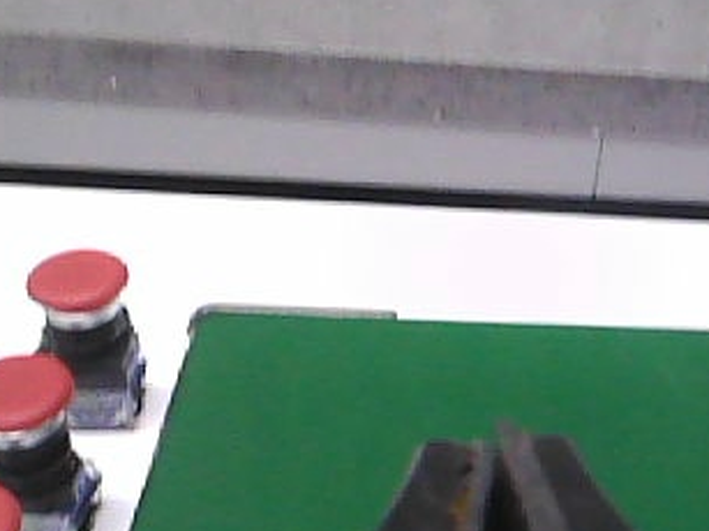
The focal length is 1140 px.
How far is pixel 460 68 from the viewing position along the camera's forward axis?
57.9 centimetres

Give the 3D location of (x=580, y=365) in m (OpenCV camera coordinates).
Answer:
(0.086, 0.038, 0.425)

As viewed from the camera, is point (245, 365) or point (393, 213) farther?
point (393, 213)

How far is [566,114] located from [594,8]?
0.258ft

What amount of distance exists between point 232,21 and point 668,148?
25.1 cm

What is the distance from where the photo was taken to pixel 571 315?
0.56 m

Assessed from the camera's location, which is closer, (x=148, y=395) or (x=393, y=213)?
(x=148, y=395)

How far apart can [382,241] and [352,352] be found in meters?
0.18

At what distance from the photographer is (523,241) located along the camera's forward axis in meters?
0.61

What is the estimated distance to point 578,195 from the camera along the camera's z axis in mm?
627

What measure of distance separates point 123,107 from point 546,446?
53.8 cm

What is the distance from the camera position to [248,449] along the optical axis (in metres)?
0.39

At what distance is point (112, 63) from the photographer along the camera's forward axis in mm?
600

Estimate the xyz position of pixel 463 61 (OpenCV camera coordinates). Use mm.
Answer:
(55, -105, 579)

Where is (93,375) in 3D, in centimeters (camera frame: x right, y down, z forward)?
(-10.4, 4.4, 47.7)

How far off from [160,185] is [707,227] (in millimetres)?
306

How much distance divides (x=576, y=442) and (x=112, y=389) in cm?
19.6

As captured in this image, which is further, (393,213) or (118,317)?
(393,213)

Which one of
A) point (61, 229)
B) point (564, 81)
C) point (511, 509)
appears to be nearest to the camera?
point (511, 509)

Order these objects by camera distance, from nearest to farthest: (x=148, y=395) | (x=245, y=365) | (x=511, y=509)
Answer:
(x=511, y=509)
(x=245, y=365)
(x=148, y=395)

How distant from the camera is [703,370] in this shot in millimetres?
421

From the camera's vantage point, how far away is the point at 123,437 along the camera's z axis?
1.622ft

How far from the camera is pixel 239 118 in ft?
2.02
